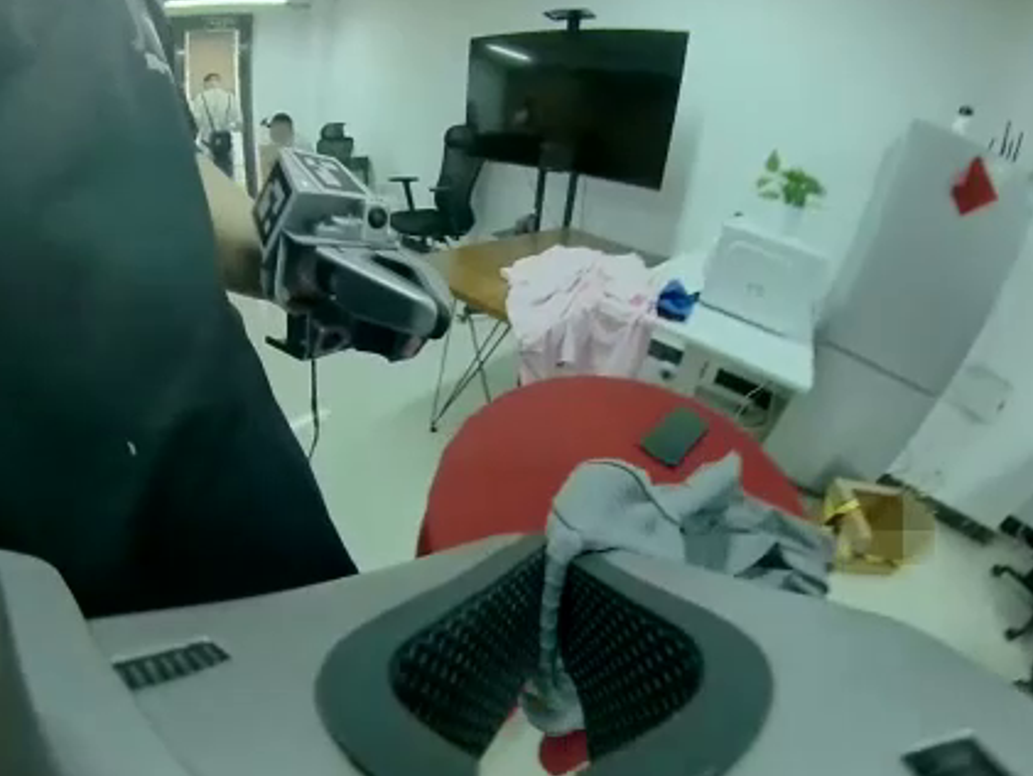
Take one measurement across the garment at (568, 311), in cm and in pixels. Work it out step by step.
Real size ≈ 38.3 cm
Opposite edges: (509, 316), (653, 306)
Apparent size = √((653 - 509)² + (316 - 306)²) = 144 px
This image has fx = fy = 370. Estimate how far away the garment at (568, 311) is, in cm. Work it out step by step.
Distance = focal length × real size / apparent size = 370 × 38.3 / 144 = 98.4 cm
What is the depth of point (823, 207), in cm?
148.2
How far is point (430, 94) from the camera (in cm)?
255.2
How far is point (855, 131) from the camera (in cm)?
125.7
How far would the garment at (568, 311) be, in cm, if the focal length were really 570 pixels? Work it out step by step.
Distance = focal length × real size / apparent size = 570 × 38.3 / 144 = 151.6 cm
